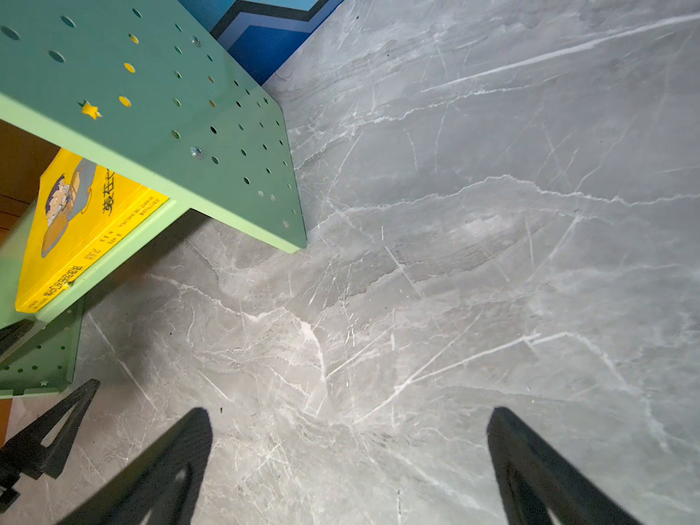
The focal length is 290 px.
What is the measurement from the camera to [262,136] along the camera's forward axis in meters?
0.293

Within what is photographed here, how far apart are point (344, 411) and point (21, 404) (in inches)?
28.57

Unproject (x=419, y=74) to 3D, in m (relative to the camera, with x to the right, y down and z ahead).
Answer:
(0.065, -0.165, 0.271)

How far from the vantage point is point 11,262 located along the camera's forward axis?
36.4 centimetres

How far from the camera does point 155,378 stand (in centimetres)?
36.6

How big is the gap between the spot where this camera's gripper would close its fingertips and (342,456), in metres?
0.153

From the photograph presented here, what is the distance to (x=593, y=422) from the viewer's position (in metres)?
0.158

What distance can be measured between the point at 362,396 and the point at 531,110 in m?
0.233

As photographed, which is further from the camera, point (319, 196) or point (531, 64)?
point (319, 196)

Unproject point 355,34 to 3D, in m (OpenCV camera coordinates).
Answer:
(0.007, -0.245, 0.332)

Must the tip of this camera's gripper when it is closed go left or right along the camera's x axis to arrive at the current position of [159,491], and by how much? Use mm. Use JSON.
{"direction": "left", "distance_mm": 44}

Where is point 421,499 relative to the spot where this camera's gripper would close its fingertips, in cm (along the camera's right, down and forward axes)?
(4.7, 9.2, 9.4)

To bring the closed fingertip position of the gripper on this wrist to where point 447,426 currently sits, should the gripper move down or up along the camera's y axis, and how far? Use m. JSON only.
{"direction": "down", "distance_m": 0.050}

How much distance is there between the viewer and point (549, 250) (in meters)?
0.186

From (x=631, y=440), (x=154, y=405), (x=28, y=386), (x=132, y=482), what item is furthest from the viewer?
(x=28, y=386)

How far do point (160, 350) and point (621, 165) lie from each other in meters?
0.476

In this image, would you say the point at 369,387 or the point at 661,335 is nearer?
the point at 661,335

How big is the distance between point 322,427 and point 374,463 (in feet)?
0.158

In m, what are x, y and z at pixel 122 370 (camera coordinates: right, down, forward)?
(-0.315, 0.140, 0.409)

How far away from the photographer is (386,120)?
0.278m

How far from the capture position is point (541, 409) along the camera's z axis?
6.70 inches

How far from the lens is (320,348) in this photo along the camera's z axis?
254 mm

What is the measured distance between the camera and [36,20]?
0.137 meters

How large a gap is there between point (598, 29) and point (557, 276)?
0.167 metres

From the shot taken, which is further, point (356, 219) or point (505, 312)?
point (356, 219)

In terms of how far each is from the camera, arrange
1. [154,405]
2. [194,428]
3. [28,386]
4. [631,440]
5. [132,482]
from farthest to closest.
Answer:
[28,386] > [154,405] > [631,440] > [194,428] > [132,482]

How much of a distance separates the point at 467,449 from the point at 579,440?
0.059 m
